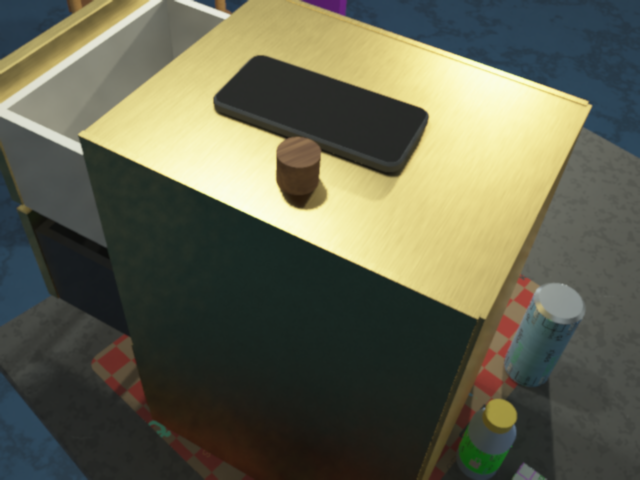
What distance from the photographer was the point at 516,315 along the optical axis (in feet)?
2.902

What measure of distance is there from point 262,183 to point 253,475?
389 millimetres

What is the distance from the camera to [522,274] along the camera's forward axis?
0.930m

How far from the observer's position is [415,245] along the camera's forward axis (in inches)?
16.57

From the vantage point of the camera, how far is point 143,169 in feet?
1.498

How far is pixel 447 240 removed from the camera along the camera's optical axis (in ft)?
1.394

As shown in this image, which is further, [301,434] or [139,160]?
[301,434]

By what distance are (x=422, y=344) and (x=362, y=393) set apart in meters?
0.093

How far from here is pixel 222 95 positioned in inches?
19.37

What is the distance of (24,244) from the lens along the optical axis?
1.989 meters

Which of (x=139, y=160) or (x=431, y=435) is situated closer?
(x=139, y=160)

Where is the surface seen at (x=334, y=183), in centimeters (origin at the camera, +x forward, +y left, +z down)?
(45.2, -0.9, -3.6)

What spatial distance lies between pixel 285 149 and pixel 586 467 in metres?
0.534

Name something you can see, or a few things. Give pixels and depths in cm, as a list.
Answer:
- phone (323,112): 48.6 cm
- cylinder (298,165): 42.7 cm

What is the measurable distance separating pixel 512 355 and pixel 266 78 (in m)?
0.461

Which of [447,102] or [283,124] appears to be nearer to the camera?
[283,124]

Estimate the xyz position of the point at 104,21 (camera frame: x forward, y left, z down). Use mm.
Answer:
(597, 181, -183)

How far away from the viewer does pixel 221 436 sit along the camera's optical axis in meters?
0.696
